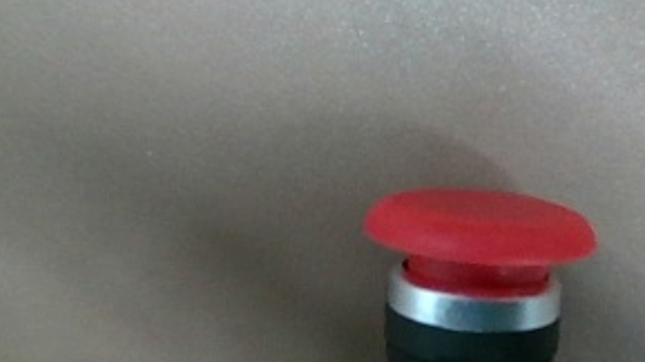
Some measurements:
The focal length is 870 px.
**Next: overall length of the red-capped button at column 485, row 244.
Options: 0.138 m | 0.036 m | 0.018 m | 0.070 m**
0.036 m

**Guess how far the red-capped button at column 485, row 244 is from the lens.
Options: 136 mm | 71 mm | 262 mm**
136 mm

